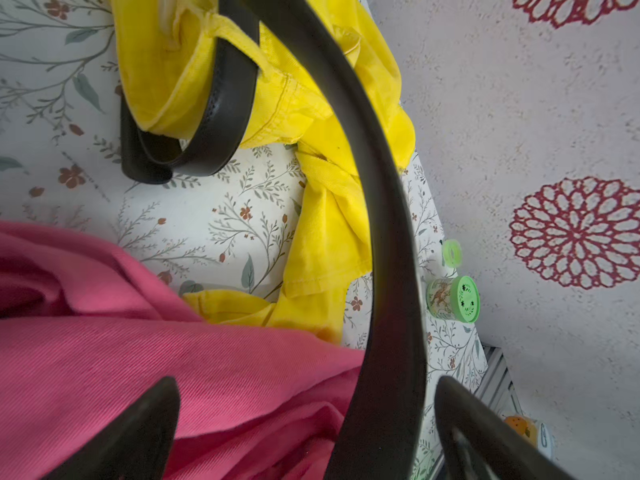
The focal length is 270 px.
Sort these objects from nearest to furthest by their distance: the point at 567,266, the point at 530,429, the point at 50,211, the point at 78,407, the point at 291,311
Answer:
the point at 78,407
the point at 50,211
the point at 291,311
the point at 567,266
the point at 530,429

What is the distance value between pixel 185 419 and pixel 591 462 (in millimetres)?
778

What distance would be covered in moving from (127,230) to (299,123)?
6.74 inches

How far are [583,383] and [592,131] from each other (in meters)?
0.412

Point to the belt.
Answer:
(386, 291)

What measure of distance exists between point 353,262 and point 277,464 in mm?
194

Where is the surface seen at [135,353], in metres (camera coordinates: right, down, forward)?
(-0.103, 0.059, 0.146)

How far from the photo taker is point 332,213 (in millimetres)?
317

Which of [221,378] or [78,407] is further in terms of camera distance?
[221,378]

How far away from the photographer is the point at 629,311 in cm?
42.0

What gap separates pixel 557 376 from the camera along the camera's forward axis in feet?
1.730

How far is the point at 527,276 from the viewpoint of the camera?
50.1 centimetres

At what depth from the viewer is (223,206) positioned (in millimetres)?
262

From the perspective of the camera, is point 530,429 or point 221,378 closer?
point 221,378

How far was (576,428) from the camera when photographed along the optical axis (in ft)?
1.763

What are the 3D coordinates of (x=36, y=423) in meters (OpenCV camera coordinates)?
(-0.132, 0.080, 0.120)

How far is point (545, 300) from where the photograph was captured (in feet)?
1.622

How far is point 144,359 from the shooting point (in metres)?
0.147
